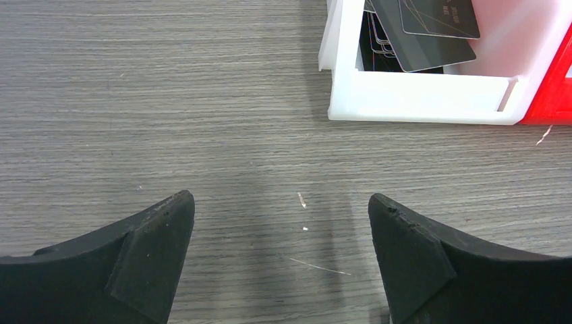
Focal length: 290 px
Hey, is the white bin located at column 483, row 91 off to the left of your fingertips?
a) No
b) Yes
a
Could you work out how the black card located at column 432, row 17 must move to reach the white bin located at column 483, row 91, in terms of the camera's left/right, up/down and forward/back?
a) right by 16 mm, then down by 58 mm, then back by 28 mm
b) right by 16 mm, then up by 58 mm, then back by 28 mm
a
